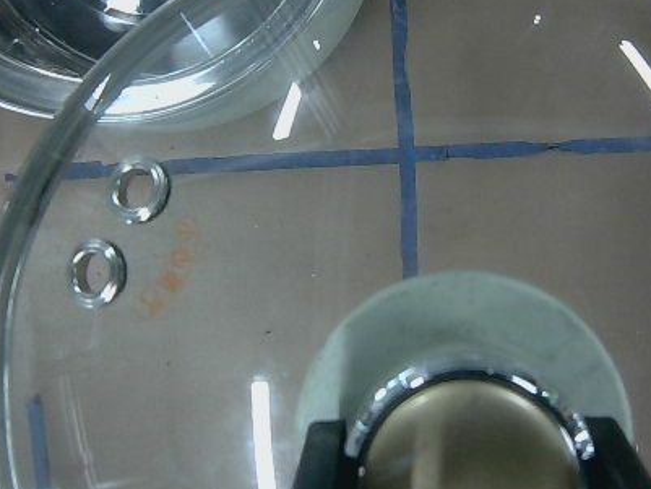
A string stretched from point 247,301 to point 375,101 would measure 6 in.
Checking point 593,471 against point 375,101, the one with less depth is point 593,471.
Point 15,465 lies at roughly 8 in from the camera.
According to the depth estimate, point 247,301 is 18 in from the camera.
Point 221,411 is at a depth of 18 in.
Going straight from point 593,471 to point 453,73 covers 14 in.
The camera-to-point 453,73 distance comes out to 18 in.
